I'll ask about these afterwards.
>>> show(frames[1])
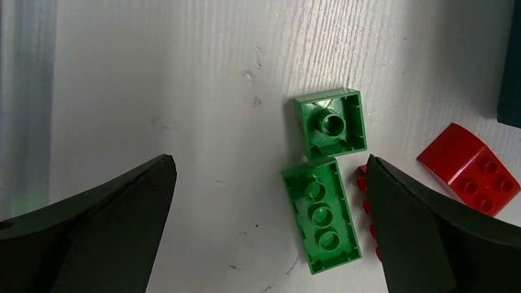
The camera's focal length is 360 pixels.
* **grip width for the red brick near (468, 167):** 32 millimetres
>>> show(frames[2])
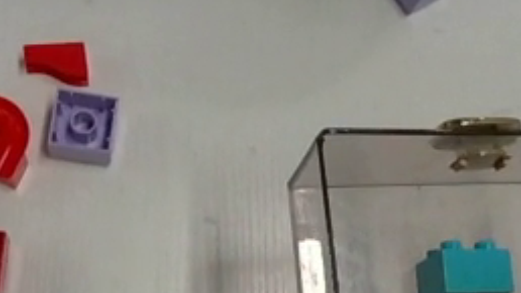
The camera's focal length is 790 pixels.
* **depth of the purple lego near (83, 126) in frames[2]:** 419 millimetres
